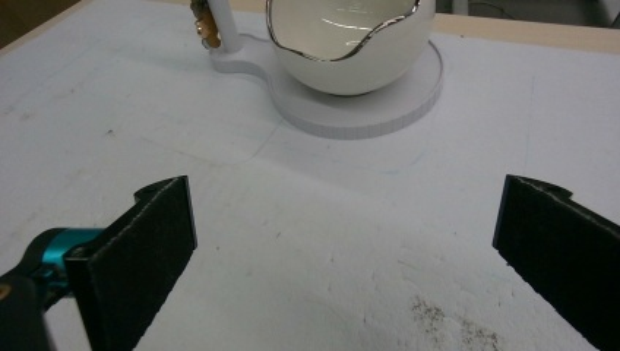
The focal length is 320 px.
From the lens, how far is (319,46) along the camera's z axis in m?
0.302

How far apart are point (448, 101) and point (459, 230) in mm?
128

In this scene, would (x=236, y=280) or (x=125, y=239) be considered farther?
(x=236, y=280)

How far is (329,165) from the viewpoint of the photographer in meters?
0.258

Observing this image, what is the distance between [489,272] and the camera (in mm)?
193

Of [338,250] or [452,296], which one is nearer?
[452,296]

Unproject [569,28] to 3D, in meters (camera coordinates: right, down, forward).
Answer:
(0.287, -0.162, 0.349)

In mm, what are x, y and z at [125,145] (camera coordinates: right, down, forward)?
(-180, -29, 307)

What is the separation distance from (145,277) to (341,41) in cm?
28.9

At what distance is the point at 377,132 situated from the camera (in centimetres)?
26.7

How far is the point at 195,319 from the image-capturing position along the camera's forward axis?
0.656 feet

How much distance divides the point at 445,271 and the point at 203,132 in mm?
236

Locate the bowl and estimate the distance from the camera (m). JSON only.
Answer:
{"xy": [348, 38], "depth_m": 0.305}

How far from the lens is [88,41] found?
45.3 centimetres

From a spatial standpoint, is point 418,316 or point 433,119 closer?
point 418,316

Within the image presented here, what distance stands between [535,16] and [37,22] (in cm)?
229.8

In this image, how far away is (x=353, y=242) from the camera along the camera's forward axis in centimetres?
21.7

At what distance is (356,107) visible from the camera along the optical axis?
27.6 centimetres
